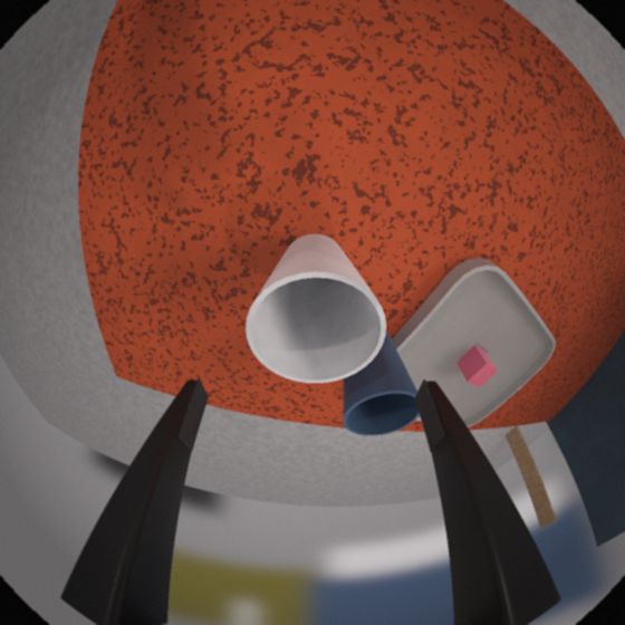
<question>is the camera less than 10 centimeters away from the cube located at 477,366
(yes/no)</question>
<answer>no</answer>
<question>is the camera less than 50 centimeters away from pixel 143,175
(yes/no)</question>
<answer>yes</answer>
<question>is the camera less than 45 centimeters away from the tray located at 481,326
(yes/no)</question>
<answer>yes</answer>
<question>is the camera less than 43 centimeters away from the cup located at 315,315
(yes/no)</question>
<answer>yes</answer>
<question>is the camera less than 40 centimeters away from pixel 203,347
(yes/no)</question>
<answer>yes</answer>
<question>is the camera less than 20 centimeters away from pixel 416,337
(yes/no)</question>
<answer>no</answer>
